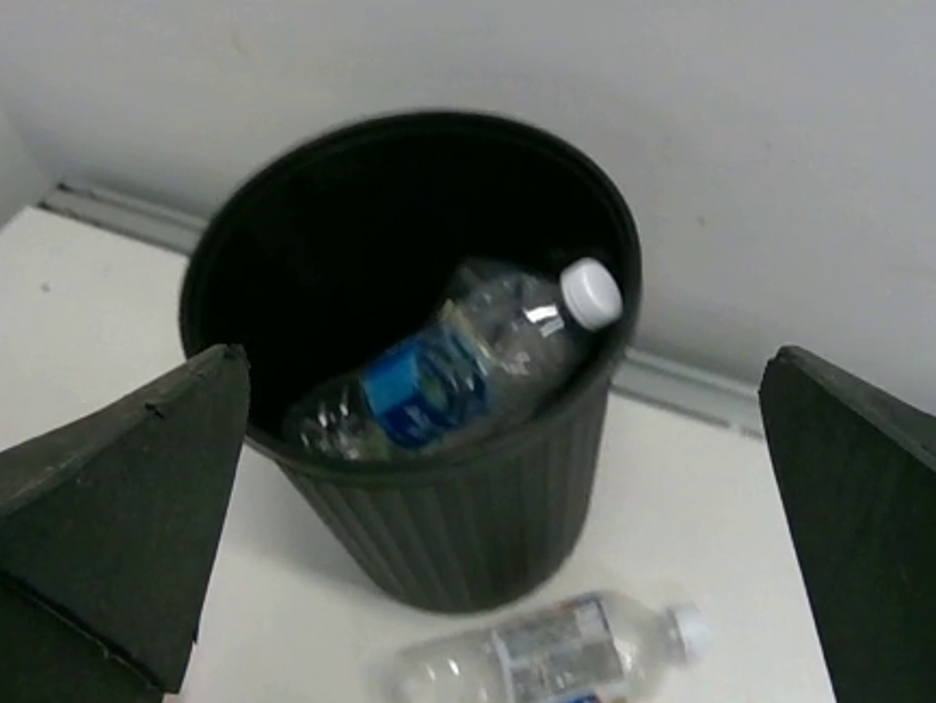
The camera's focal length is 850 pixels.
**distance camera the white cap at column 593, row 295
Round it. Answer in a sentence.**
The camera sees the white cap at column 593, row 295 at a depth of 41 centimetres.

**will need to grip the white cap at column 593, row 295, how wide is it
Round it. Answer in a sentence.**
The width of the white cap at column 593, row 295 is 3 centimetres.

